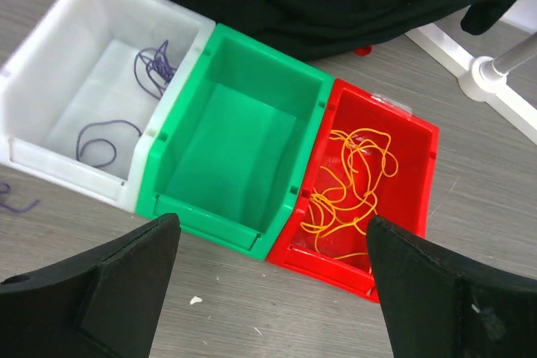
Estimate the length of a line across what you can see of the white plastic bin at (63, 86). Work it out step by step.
Physical size ≈ 12.0 cm
Opposite edges: (15, 52), (164, 117)
Apparent size = √((164 - 15)² + (117 - 52)²) = 163 px
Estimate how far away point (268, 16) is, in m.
0.357
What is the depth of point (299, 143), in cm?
29.4
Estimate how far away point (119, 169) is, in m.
0.303
